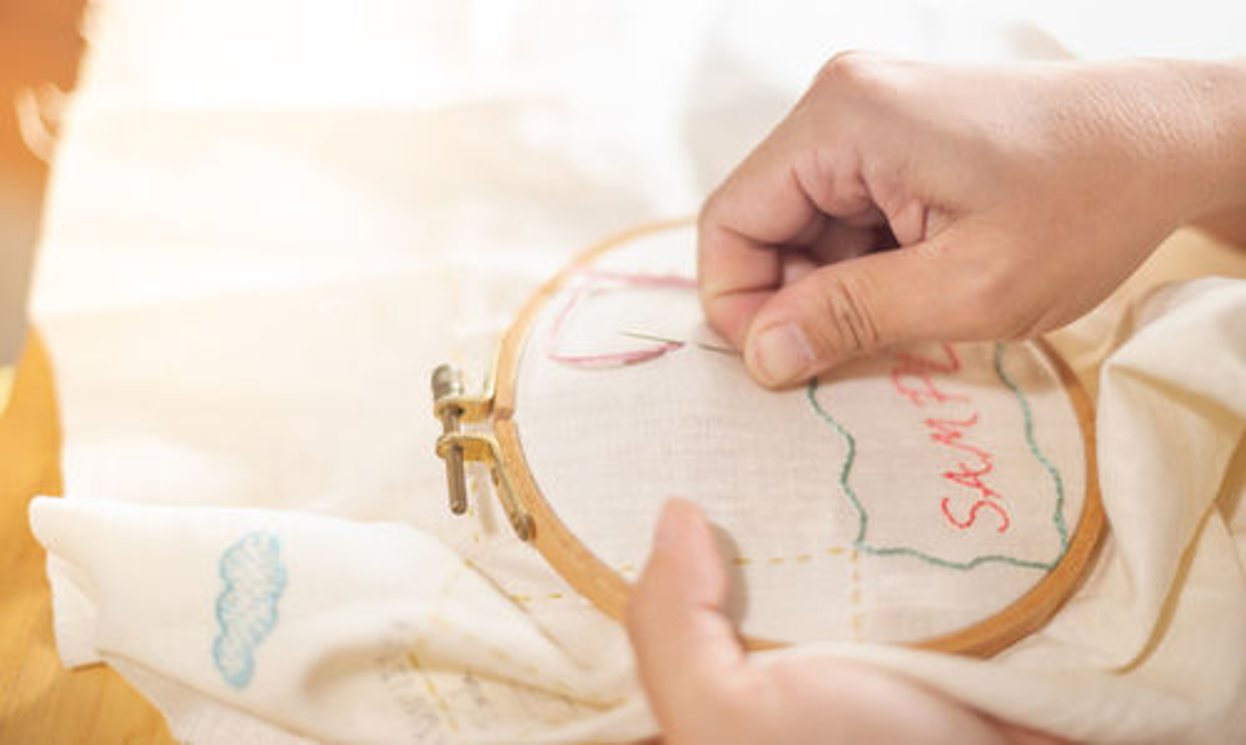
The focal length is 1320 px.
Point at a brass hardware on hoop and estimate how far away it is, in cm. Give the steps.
Location: (472, 447)
Edge pixels: (437, 370), (524, 539)
Span in the image = √((524 - 437)² + (539 - 370)²) = 190 px
Real span ≈ 4.7 cm
Depth = focal length · real span / span in the image = 1320 · 4.7 / 190 = 32.7 cm
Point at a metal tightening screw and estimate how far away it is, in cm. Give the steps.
Location: (452, 427)
Edge pixels: (444, 365), (459, 514)
Span in the image = √((459 - 444)² + (514 - 365)²) = 150 px
Real span ≈ 3.8 cm
Depth = focal length · real span / span in the image = 1320 · 3.8 / 150 = 33.4 cm
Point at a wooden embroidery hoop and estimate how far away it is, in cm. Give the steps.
Location: (614, 584)
Edge pixels: (434, 414), (1087, 564)
Span in the image = √((1087 - 434)² + (564 - 414)²) = 670 px
Real span ≈ 15.7 cm
Depth = focal length · real span / span in the image = 1320 · 15.7 / 670 = 30.9 cm
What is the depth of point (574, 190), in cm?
45.0
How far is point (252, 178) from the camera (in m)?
0.437
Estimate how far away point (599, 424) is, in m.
0.323
